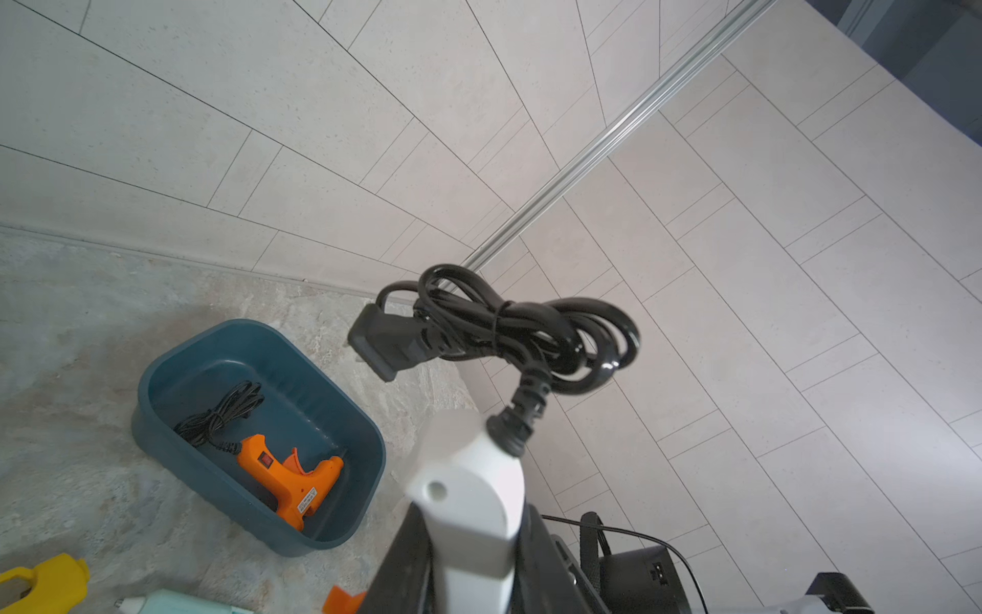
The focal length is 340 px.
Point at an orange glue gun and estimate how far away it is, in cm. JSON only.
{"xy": [298, 487], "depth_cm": 38.1}
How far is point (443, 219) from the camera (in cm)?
69.5
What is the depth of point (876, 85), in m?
0.564
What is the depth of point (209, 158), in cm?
38.9
